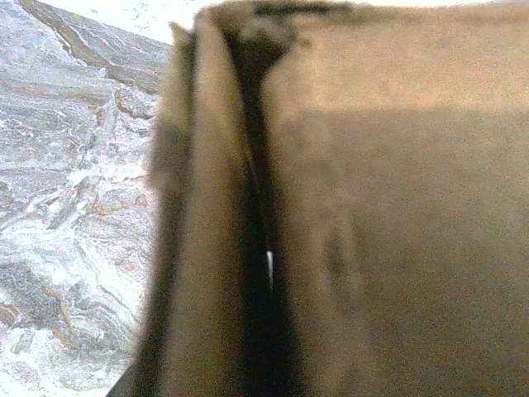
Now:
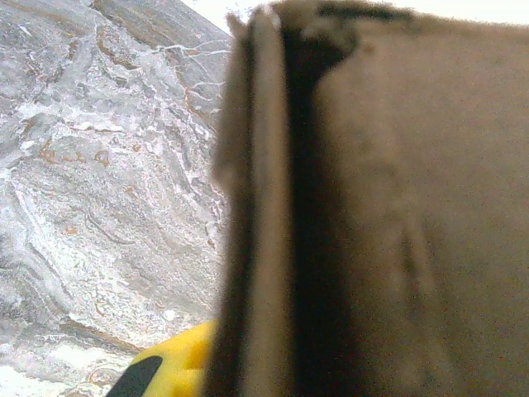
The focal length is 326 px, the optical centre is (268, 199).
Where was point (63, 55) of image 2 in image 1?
[93, 124]
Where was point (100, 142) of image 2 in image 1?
[137, 188]
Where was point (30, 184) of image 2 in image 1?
[90, 237]
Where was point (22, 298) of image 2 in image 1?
[104, 331]
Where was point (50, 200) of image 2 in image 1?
[108, 246]
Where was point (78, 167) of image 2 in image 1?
[124, 213]
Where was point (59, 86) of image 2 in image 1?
[95, 150]
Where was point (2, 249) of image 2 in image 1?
[80, 294]
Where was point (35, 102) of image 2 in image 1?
[80, 169]
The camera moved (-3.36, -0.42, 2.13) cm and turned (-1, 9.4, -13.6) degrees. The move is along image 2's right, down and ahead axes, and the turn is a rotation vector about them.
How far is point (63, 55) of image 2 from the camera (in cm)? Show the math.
Same point in image 1: (93, 124)
Lens distortion: small
With the camera's turn undone = (93, 124) rotated by (1, -9.4, 13.6) degrees = (43, 59)
Shift in x = 43 - 63 = -20 px
Pixels from centre = 43 - 268 = -225 px
Depth = (focal length · move right - pixels from centre · move ahead) / shift = (326 · (-3.36) - (-225) · 2.13) / (-20) = (-1095.36 - (-479.25)) / (-20) = -616.11 / (-20) = 30.8 cm
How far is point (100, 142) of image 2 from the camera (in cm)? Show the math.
Same point in image 1: (137, 188)
Lens distortion: small
With the camera's turn undone = (137, 188) rotated by (1, -9.4, 13.6) degrees = (78, 141)
Shift in x = 78 - 100 = -22 px
Pixels from centre = 78 - 268 = -190 px
Depth = (focal length · move right - pixels from centre · move ahead) / shift = (326 · (-3.36) - (-190) · 2.13) / (-22) = (-1095.36 - (-404.7)) / (-22) = -690.66 / (-22) = 31.4 cm
